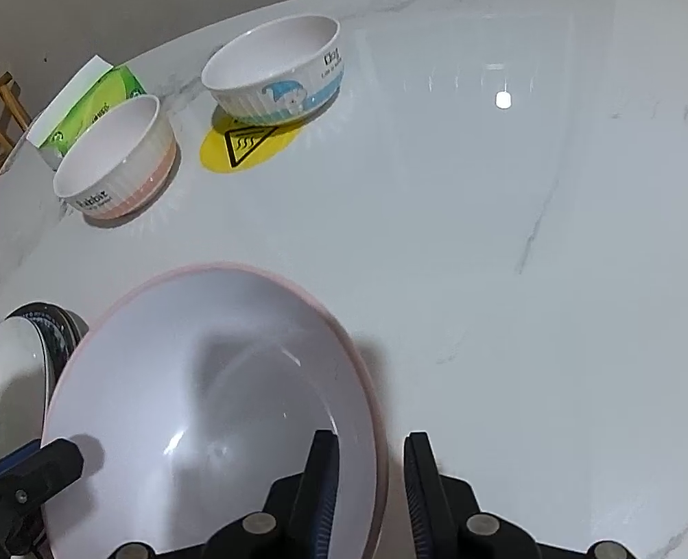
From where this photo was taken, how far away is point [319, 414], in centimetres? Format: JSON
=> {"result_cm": 15.8}
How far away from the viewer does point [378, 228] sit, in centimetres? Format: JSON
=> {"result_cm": 24.8}
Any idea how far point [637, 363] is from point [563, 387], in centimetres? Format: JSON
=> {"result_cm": 4.3}
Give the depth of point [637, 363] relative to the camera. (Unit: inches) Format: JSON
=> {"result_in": 6.6}
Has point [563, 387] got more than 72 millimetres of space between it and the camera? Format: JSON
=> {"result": true}
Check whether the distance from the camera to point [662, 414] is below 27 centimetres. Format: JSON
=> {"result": true}
